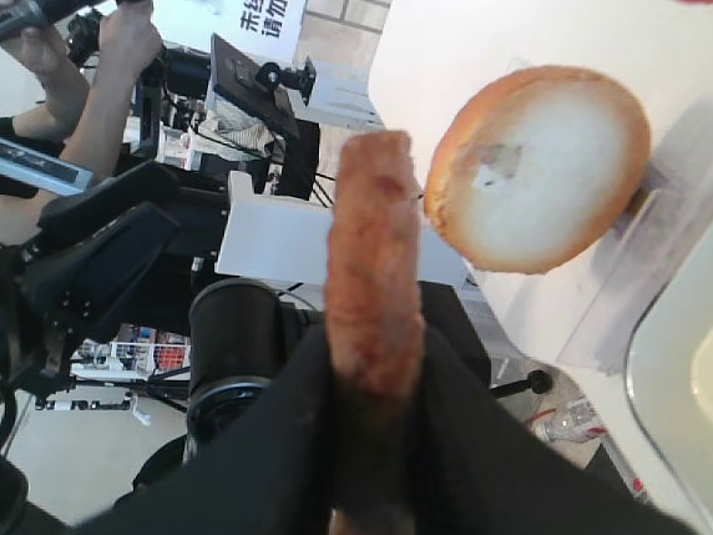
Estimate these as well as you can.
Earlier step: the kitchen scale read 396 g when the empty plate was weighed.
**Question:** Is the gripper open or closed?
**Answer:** The gripper is closed around the pinkish-brown item it is holding.

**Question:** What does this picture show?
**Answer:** A wrist camera view shows a pinkish-brown patty held edge-on by a dark gripper, with half a bun on a white table and a black robot arm and other equipment in the background.

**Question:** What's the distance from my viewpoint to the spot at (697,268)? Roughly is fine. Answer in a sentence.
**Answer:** The camera is separated from the spot at (697,268) by 22 cm.

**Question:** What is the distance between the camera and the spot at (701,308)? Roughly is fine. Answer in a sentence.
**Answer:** From where the picture was taken, the spot at (701,308) is about 23 cm away.

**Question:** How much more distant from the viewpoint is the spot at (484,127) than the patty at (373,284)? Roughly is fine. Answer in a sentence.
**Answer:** The depth gap between the patty at (373,284) and the farther spot at (484,127) is 14 cm.

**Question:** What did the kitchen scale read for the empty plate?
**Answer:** The scale read 396 g for the empty plate.

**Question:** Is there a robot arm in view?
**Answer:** Yes, a black robot arm can be seen on the left side of the picture.

